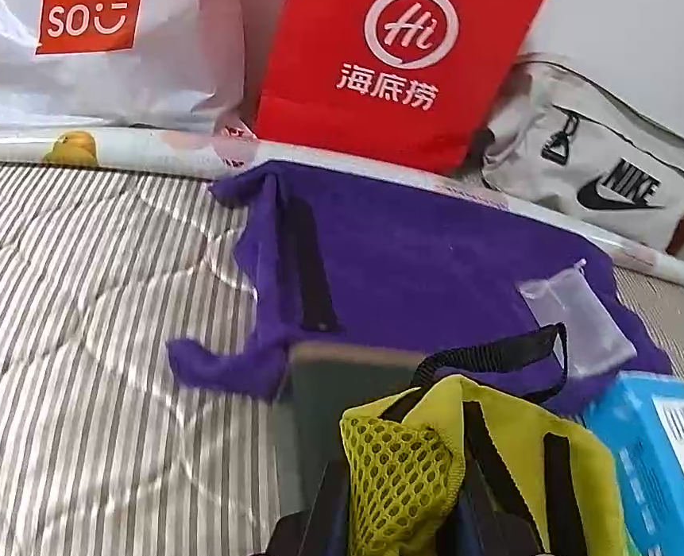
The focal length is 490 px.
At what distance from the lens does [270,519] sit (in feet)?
0.73

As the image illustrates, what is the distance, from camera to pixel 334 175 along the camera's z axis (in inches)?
16.07

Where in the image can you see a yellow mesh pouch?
(406,481)

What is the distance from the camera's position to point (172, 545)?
199 millimetres

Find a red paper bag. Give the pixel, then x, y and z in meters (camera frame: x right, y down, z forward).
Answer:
(399, 30), at (0.046, -0.231, 0.408)

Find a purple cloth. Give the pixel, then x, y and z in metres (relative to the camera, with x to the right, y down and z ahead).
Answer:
(425, 268), at (0.069, -0.008, 0.401)

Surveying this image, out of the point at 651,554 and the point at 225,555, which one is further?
the point at 651,554

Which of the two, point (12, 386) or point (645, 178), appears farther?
point (645, 178)

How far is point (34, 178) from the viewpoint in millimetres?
356

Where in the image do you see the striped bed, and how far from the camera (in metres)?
(10,395), 0.226 metres

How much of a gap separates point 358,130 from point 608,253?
0.32 m

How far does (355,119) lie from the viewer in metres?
0.47

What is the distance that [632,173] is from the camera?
0.50 meters

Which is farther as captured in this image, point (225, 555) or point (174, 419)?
point (174, 419)

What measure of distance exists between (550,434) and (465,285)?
10.53 inches

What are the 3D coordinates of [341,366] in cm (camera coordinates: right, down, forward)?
(-0.1, 4.2, 22.8)

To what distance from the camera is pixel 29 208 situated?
1.086 feet

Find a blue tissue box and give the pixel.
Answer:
[670,481]

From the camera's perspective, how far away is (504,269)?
1.419 feet

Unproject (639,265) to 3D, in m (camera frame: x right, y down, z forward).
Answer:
(0.375, -0.027, 0.539)

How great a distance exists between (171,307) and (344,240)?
15.3 cm

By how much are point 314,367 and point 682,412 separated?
0.894ft
